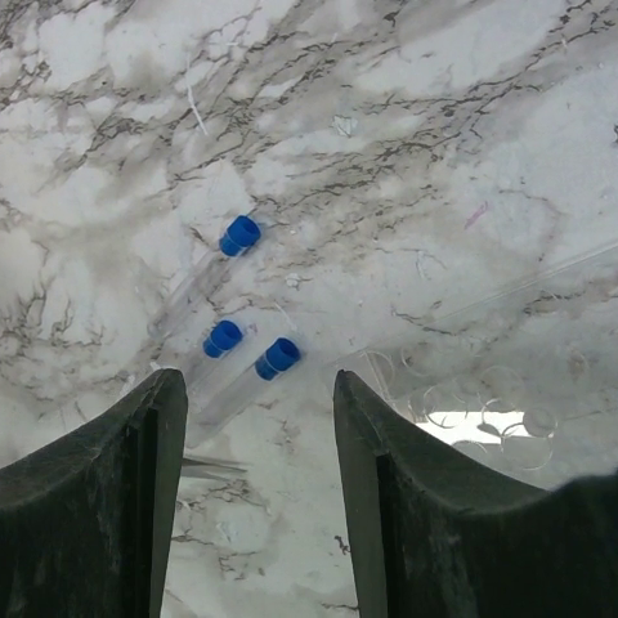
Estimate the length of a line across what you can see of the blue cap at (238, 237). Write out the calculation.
True size ≈ 2.0 cm
Opposite edges: (223, 252), (254, 222)
Apparent size = √((254 − 223)² + (252 − 222)²) = 43 px
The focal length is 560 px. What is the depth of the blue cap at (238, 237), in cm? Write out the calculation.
Depth = focal length × true size / apparent size = 560 × 2.0 / 43 = 26.0 cm
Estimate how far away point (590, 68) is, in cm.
17.9
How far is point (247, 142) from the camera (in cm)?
25.3
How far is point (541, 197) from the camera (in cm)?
19.1
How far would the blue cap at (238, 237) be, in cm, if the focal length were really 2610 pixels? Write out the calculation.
Depth = focal length × true size / apparent size = 2610 × 2.0 / 43 = 121.4 cm
